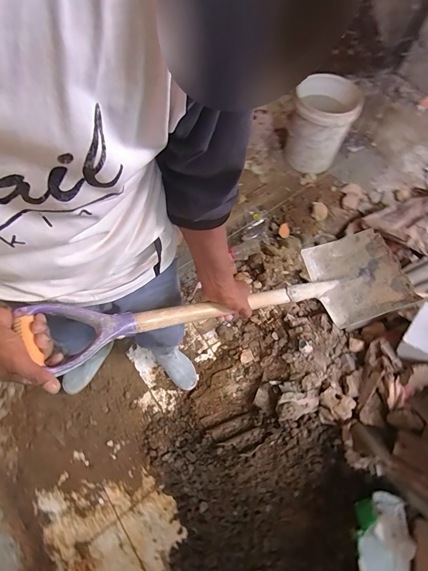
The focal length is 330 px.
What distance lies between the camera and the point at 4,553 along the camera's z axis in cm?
91.5

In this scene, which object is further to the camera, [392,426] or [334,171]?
[334,171]

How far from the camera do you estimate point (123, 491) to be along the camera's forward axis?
112.8 centimetres

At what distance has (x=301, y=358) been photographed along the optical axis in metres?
1.144

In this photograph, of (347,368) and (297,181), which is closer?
(347,368)

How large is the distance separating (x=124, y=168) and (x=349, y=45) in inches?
99.82

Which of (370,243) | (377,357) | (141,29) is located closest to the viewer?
(141,29)

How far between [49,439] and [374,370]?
3.747 ft

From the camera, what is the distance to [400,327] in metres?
1.089

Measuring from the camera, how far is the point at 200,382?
50.35 inches

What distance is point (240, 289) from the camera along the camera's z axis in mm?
635

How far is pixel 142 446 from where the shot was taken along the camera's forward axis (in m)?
1.178

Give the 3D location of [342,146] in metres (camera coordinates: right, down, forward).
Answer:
(0.690, -0.745, 1.749)

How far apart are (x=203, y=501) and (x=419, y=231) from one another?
1323 millimetres

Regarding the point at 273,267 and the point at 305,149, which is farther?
the point at 305,149

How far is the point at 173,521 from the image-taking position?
3.585ft

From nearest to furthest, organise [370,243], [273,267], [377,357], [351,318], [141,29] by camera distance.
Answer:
[141,29] → [351,318] → [370,243] → [377,357] → [273,267]

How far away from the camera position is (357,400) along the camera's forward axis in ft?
3.333

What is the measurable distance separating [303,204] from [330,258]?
2.731ft

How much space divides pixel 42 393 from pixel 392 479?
46.27 inches

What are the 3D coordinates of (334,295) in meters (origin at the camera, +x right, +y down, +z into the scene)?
(0.312, 0.026, 0.841)

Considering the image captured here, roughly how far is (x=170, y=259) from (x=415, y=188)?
1.709 m

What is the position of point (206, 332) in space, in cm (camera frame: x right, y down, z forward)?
(-3.3, 20.1, 138.7)
